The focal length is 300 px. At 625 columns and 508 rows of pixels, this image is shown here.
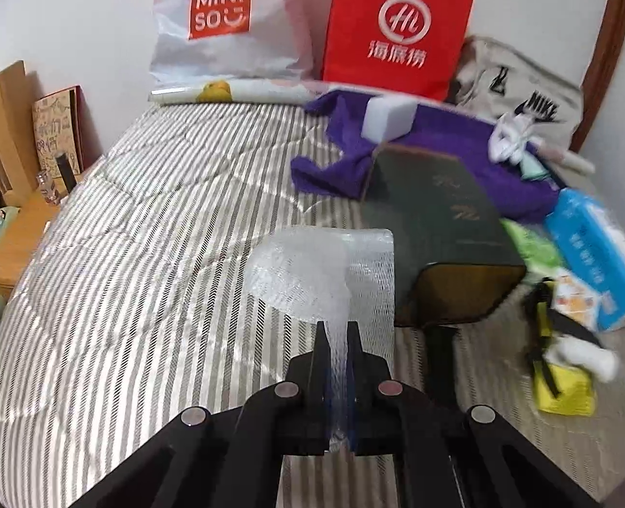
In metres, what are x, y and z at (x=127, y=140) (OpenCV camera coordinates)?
(-0.235, -0.141, 0.303)

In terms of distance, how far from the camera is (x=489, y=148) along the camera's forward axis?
36.0cm

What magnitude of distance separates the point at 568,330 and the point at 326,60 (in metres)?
0.479

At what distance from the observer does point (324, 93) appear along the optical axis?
36.9 centimetres

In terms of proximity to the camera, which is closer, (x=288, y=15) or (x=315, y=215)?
(x=315, y=215)

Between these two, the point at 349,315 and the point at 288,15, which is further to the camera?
the point at 288,15

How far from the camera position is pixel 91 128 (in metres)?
0.527

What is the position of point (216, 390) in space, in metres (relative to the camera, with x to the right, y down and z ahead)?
(-0.052, 0.072, 0.141)

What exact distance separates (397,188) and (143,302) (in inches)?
6.95

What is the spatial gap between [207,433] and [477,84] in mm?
601

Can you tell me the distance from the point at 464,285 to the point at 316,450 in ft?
0.402

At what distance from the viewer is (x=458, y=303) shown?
16.1 centimetres

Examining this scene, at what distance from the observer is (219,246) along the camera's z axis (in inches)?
8.19

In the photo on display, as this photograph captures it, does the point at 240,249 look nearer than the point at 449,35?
Yes

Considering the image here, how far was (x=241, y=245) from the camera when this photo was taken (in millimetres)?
211

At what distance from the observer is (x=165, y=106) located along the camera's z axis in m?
0.369

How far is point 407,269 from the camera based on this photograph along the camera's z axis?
0.487 feet
